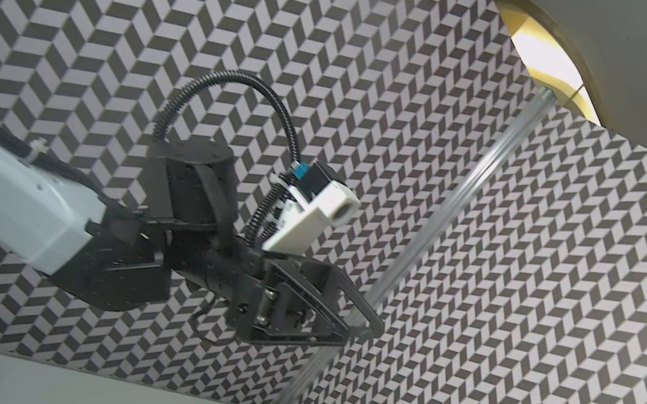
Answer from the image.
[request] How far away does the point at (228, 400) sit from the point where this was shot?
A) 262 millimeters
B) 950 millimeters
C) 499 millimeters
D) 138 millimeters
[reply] B) 950 millimeters
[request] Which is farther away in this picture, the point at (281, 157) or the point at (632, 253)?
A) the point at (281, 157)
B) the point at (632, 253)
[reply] A) the point at (281, 157)
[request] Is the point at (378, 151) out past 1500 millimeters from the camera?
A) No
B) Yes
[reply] A) No
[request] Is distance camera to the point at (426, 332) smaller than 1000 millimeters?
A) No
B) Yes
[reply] B) Yes
